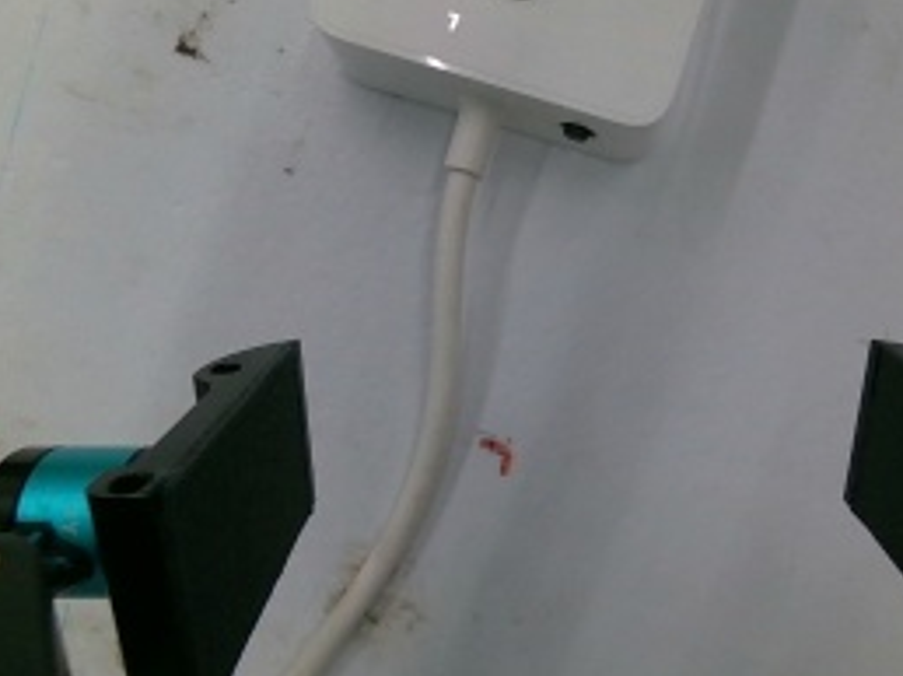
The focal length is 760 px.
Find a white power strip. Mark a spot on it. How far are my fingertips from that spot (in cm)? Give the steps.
Where the fingertips would meet: at (579, 429), depth ≈ 11.4 cm
White power strip: at (554, 36), depth ≈ 17.0 cm
Forward = object depth - fingertip depth = 17.0 - 11.4 = 5.6 cm
Right of the fingertips ≈ -0.1 cm
Down from the fingertips ≈ -8.4 cm
Straight-line distance = sqrt(forward^2 + right^2 + down^2) = sqrt(5.6^2 + (-0.1)^2 + (-8.4)^2) = 10.1 cm
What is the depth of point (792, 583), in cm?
19.9
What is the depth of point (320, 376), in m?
0.203
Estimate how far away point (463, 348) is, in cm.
20.1
